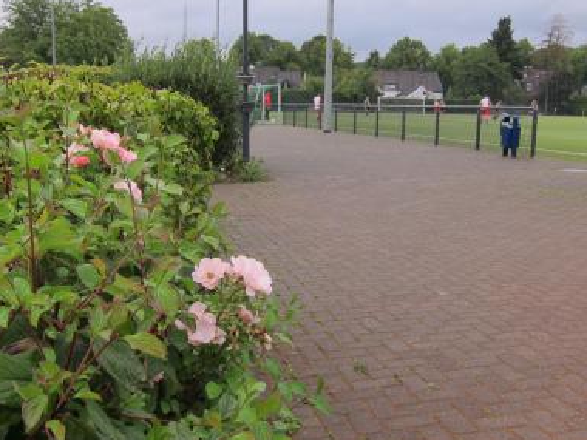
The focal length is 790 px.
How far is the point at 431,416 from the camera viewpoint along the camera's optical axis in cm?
377

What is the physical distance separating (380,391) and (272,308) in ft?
6.01

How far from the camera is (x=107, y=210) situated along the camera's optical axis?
89.9 inches

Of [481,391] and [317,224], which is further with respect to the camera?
[317,224]

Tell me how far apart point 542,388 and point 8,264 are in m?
3.19

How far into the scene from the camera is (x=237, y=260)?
2020 millimetres

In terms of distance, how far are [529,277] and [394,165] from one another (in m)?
10.7

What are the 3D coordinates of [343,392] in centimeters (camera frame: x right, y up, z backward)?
(26, -89, -405)

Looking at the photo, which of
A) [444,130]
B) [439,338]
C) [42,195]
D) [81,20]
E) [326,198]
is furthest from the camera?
[81,20]

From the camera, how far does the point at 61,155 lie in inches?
99.5

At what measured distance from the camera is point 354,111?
105 feet

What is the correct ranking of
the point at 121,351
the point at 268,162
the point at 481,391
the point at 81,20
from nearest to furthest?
1. the point at 121,351
2. the point at 481,391
3. the point at 268,162
4. the point at 81,20

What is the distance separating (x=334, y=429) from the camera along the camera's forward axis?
3.63 metres

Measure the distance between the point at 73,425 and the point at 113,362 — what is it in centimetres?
14

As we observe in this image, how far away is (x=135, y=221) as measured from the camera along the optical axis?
6.06ft

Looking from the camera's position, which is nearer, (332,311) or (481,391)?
(481,391)

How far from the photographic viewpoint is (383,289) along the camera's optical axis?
618cm

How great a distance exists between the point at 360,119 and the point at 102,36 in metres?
43.8

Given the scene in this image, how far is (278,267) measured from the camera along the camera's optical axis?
697cm

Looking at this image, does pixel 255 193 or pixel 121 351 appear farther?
pixel 255 193

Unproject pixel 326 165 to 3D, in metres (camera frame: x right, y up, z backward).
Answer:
(0.73, 1.19, -17.27)

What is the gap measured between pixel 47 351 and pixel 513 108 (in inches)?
770

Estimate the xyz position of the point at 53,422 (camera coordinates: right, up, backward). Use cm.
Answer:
(-38, -32, -126)
